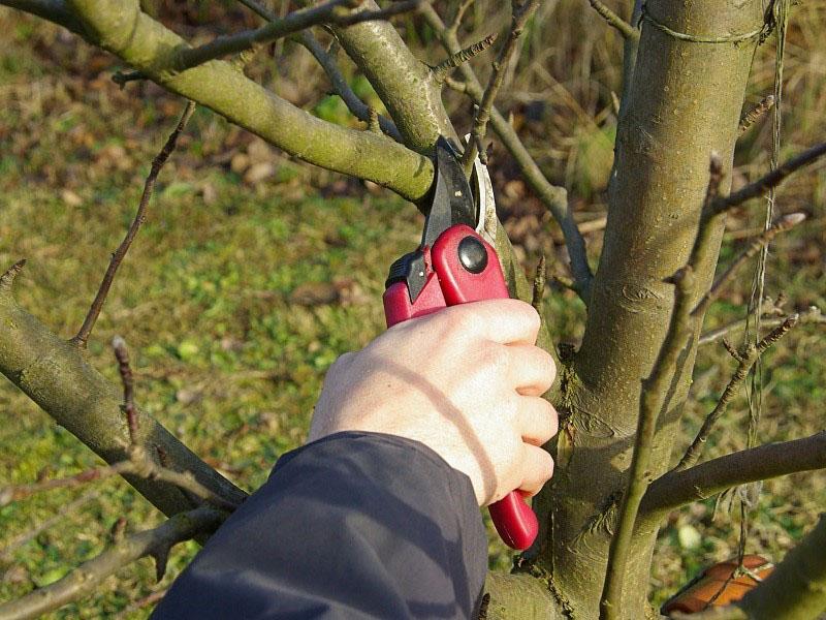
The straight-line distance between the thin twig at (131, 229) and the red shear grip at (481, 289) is seventeen centimetres.
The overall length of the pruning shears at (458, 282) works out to nineteen centimetres.
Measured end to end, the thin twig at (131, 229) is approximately twelve centimetres.
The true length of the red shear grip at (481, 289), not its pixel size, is sixteen centimetres.
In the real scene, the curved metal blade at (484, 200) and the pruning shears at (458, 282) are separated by five centimetres, point to point.
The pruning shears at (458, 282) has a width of six centimetres.
